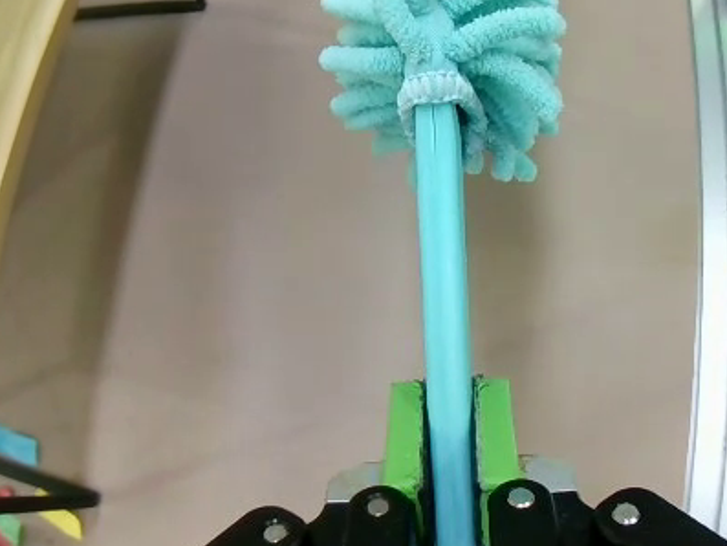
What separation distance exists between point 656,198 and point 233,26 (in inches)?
14.08

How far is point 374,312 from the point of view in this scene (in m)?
0.439

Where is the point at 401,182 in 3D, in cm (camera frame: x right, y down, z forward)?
(2.6, -6.3, 45.8)

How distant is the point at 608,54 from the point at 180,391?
0.395 metres

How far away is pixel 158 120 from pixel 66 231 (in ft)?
0.382

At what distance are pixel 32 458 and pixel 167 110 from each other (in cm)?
29.4

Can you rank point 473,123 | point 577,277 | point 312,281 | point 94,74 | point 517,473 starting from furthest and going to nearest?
point 94,74, point 312,281, point 577,277, point 473,123, point 517,473

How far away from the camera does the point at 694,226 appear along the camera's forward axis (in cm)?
41.3

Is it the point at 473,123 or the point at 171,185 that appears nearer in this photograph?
the point at 473,123

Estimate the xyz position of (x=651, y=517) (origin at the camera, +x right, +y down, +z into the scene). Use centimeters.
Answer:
(4.6, 4.0, 9.6)

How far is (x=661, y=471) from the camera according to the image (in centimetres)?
38.1

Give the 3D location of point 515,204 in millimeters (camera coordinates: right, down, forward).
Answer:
(102, -46, 439)

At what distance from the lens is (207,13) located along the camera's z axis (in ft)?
1.724

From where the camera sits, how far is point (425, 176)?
0.449 feet

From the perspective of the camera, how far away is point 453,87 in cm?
13.4

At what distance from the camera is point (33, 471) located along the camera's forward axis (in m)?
0.454

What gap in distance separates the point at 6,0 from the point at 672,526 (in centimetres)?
44.3

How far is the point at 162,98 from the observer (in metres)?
0.512

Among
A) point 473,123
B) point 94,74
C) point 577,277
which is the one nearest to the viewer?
point 473,123

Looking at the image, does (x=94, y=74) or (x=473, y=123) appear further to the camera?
(x=94, y=74)

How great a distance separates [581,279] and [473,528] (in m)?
0.316

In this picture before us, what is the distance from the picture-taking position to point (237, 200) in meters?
0.477

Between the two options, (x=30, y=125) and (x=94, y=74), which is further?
(x=94, y=74)
